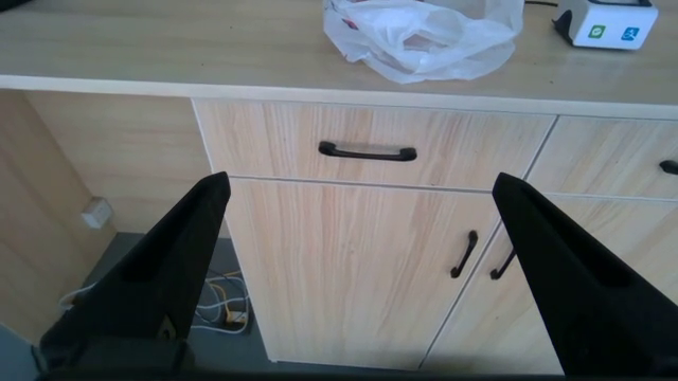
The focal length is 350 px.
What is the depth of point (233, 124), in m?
0.45
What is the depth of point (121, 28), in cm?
53.5
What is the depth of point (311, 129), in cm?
44.9
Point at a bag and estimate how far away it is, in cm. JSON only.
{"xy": [422, 40], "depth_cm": 38.7}
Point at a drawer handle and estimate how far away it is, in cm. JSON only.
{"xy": [328, 149], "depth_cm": 45.5}
